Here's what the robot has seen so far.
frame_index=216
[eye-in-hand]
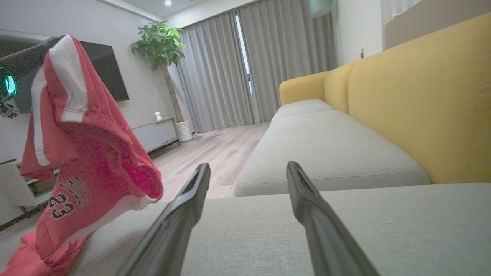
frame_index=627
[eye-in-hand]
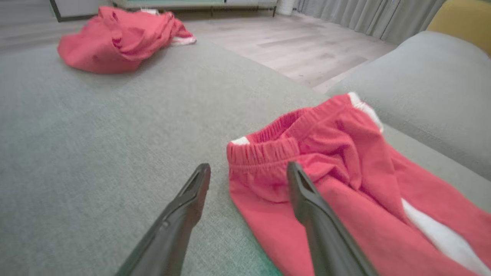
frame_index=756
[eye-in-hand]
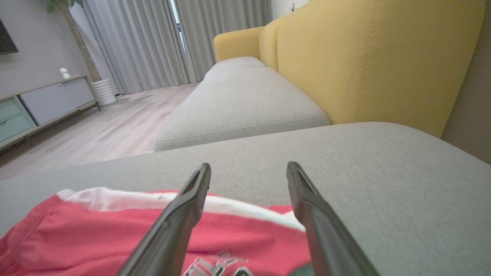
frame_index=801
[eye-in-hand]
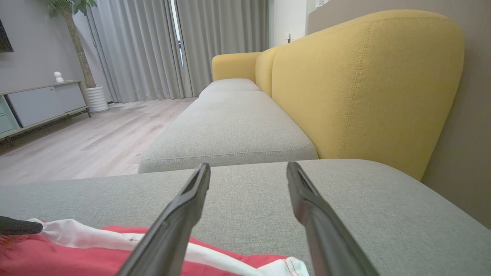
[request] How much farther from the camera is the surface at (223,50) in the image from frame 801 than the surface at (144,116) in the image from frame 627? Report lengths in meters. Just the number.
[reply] 2.96
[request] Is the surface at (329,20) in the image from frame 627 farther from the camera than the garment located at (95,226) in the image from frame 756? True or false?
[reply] true
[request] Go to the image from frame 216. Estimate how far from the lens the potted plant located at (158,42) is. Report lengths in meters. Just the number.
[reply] 2.84
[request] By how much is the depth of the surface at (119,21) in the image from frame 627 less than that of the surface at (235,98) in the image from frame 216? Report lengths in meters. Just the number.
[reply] 3.38
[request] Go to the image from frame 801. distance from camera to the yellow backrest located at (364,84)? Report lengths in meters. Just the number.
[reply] 0.44
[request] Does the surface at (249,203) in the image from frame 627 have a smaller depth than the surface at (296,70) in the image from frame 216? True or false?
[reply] true
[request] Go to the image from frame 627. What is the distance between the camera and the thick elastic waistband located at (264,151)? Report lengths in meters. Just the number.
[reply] 0.13
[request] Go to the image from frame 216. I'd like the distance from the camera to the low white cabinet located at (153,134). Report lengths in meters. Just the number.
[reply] 2.58
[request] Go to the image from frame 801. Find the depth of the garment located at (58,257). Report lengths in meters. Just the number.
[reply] 0.16
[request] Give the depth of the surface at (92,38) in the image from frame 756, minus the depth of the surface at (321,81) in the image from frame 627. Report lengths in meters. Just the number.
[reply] 1.66
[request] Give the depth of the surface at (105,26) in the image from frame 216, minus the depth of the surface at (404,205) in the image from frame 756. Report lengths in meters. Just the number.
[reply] 2.21
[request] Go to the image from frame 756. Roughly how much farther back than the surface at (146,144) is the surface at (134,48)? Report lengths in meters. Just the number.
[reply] 1.73
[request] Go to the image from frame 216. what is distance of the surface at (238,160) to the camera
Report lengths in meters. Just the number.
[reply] 1.86
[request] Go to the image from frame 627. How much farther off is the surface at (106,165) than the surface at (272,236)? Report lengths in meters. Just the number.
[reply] 0.04
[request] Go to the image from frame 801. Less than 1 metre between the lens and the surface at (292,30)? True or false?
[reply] false
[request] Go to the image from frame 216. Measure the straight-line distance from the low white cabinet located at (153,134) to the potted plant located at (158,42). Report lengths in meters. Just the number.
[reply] 1.47
